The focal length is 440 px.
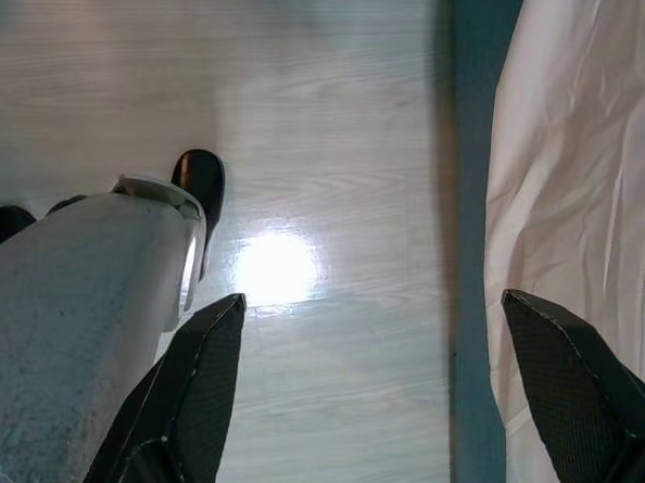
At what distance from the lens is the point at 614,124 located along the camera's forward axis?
294 millimetres

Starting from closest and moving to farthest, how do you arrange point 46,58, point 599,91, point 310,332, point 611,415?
1. point 611,415
2. point 599,91
3. point 46,58
4. point 310,332

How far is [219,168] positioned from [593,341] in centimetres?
56.6

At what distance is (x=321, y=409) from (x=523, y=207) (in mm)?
502

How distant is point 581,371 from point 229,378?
0.234 ft

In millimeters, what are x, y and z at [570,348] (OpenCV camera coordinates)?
(48, 21, 83)

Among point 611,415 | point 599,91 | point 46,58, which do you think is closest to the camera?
point 611,415

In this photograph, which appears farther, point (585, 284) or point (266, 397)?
point (266, 397)

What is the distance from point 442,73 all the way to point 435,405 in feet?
1.836

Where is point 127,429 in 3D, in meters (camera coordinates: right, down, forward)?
(-0.031, 0.030, 0.070)

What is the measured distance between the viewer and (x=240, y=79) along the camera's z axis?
57.1 cm

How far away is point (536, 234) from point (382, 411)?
1.638ft

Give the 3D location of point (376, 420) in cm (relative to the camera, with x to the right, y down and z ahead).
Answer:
(9.5, 31.7, 77.3)

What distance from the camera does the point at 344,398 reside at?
74.7 centimetres

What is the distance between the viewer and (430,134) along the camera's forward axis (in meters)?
0.639

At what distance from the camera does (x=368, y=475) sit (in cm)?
80.2

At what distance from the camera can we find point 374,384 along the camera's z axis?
750mm

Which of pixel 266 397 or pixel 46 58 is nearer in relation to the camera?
pixel 46 58

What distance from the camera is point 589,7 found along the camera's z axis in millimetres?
290

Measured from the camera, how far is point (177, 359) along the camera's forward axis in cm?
8.1

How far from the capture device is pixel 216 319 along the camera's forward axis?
3.63 inches

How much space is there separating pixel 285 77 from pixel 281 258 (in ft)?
0.836

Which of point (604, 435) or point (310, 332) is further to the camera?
point (310, 332)
